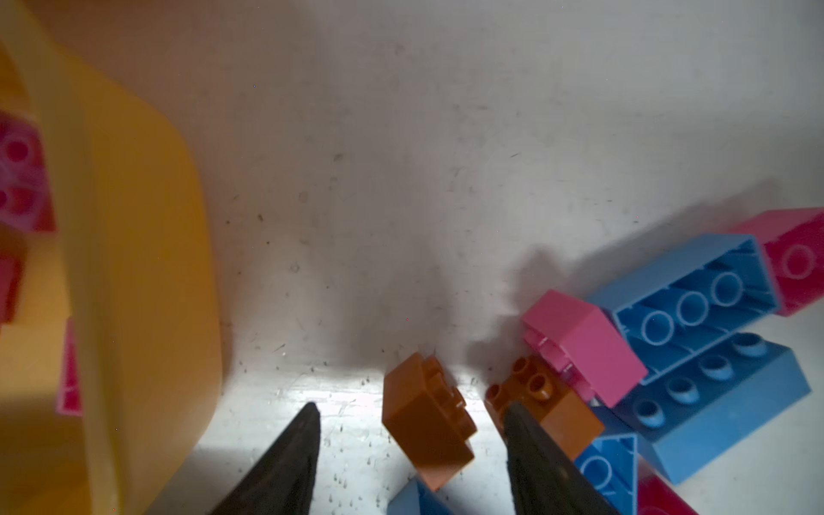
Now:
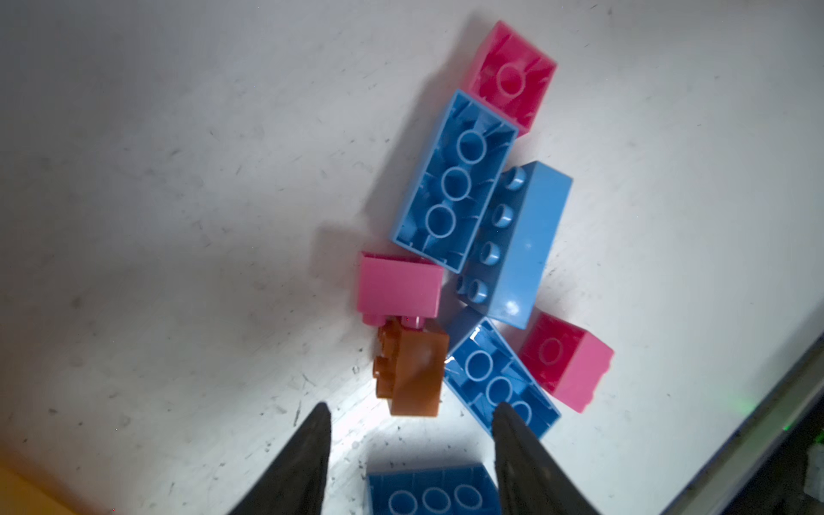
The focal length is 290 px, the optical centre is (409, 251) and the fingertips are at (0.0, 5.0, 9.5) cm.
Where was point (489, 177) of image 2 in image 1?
[724, 327]
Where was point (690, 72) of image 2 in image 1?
out of view
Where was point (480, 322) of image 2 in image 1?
[621, 436]
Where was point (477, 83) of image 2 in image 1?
[772, 242]
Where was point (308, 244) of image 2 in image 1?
[518, 251]
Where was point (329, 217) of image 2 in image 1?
[549, 244]
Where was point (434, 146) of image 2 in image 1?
[698, 265]
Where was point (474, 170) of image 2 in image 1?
[712, 310]
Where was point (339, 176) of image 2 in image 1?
[580, 219]
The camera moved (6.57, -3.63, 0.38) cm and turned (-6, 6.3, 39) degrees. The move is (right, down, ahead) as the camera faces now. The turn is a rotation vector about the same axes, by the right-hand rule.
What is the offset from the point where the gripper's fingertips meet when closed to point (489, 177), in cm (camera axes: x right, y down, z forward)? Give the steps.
Match in image 1: (724, 327)
Lens distortion: small
Corrected for the turn = (724, 327) rotated by (6, -6.3, -39) degrees = (638, 107)
Parallax in x = 638 - 489 = 149 px
Pixels from centre = 638 - 409 = 229 px
Depth = (focal length · move right - pixels from centre · move ahead) / parallax = (290 · 6.57 - 229 · 0.38) / 149 = (1905.3 - 87.02) / 149 = 1818.28 / 149 = 12.2 cm
Right of the camera ≈ 3.4 cm
Down from the camera ≈ -2.9 cm
Offset = (right, down, depth) - fingertips = (3.4, -2.9, 12.2) - (0.0, 5.0, 9.5) = (3.4, -7.9, 2.7) cm
If I closed now, would that point be between the fingertips? no
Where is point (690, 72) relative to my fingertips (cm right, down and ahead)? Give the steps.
Match in image 1: out of view, so can't triangulate
Depth ≈ 17.0 cm
Right of the camera ≈ 16.6 cm
Down from the camera ≈ -9.9 cm
Offset = (right, down, depth) - fingertips = (16.6, -9.9, 17.0) - (0.0, 5.0, 9.5) = (16.6, -14.9, 7.5) cm
If I closed now, would that point be between the fingertips? no
